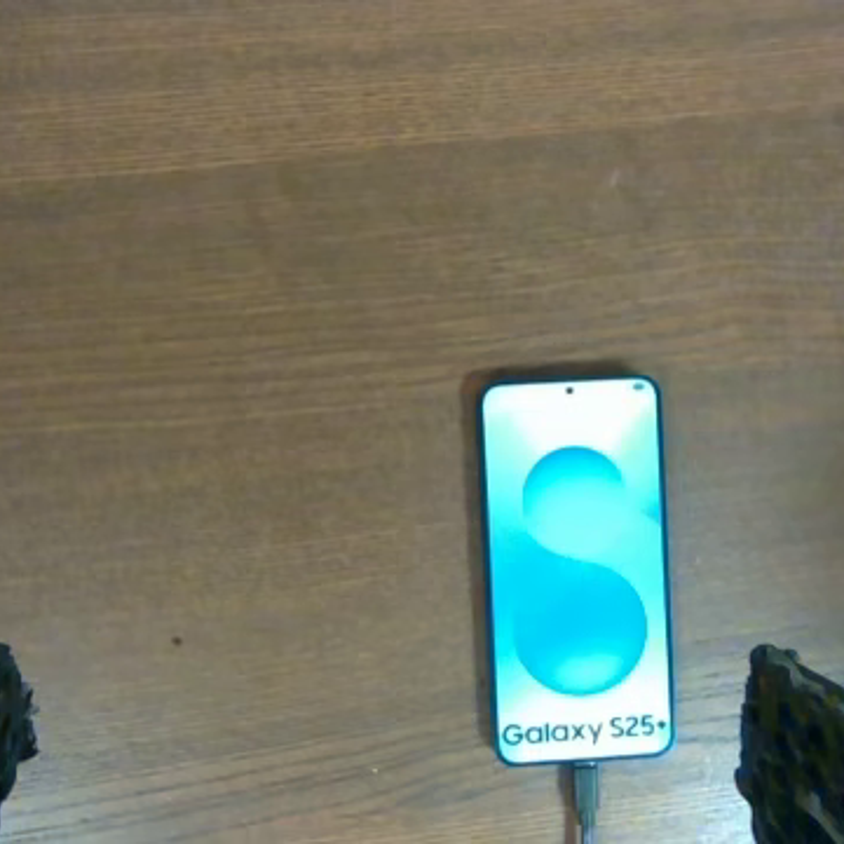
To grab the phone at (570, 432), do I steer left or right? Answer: right
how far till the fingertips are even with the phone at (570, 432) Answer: 20.8 cm
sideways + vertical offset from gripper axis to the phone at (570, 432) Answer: 7.1 cm to the right and 6.8 cm down
